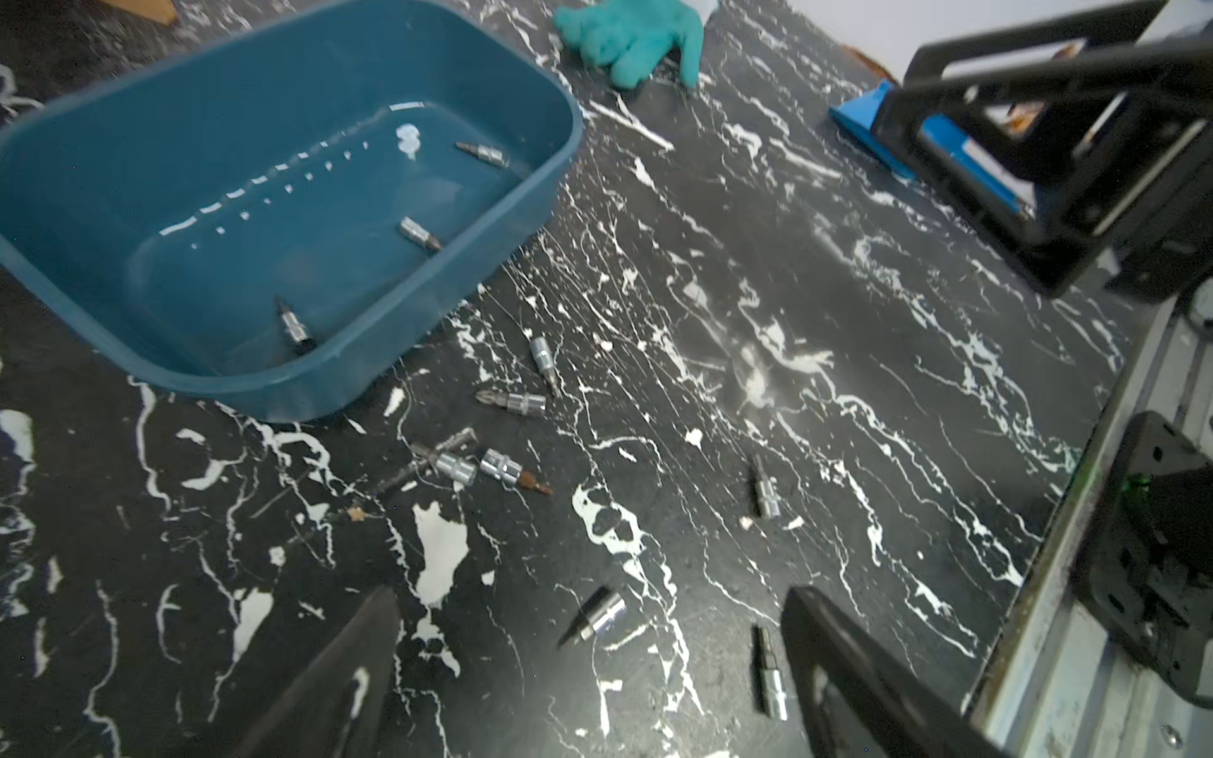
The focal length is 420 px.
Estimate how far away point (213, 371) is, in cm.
20.4
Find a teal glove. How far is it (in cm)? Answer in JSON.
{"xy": [621, 33], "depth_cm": 38.0}
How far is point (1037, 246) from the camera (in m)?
0.154
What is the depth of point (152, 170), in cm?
21.0
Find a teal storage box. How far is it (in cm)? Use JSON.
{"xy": [221, 182], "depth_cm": 23.7}
